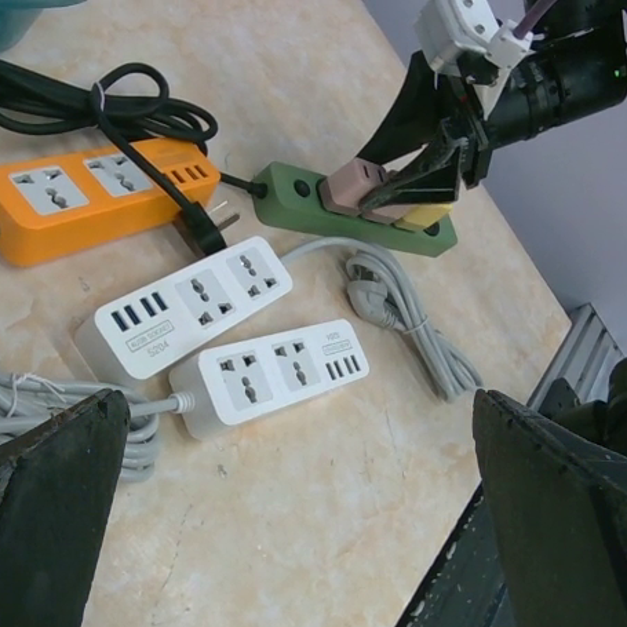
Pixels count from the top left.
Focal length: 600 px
If the orange power strip at (66, 203) were shoved sideways into the white power strip at (250, 376), which side of the orange power strip at (66, 203) would take the hit, left or right, as the camera sees it?
[A] left
[B] right
B
Turn the picture a quarter turn clockwise: would the orange power strip at (66, 203) be below or above the green power strip at (290, 210)?
[A] below
[B] above
B
